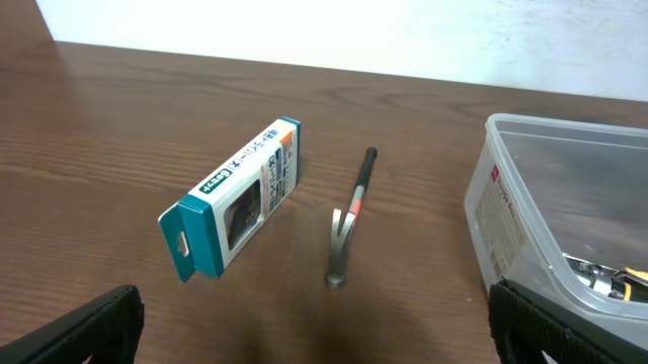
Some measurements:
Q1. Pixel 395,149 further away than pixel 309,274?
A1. yes

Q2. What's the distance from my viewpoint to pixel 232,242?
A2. 0.262 m

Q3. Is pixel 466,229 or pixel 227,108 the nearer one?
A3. pixel 466,229

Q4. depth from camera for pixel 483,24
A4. 0.521 m

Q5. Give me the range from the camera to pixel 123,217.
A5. 0.303 m

